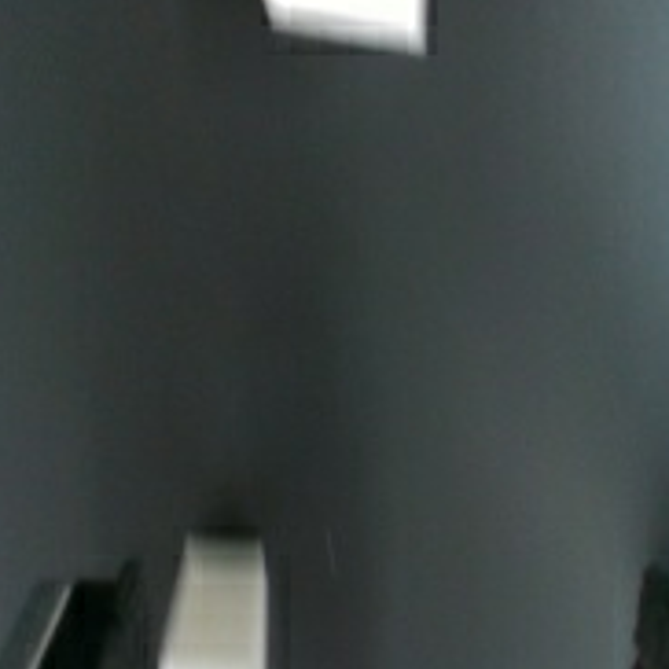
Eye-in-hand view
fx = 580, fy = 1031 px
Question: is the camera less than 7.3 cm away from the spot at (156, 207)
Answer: No

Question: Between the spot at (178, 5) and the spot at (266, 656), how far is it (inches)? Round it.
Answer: 4 in

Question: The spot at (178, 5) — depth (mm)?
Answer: 140 mm

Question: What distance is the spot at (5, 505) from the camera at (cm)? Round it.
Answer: 16 cm

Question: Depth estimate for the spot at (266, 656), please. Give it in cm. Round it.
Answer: 17 cm

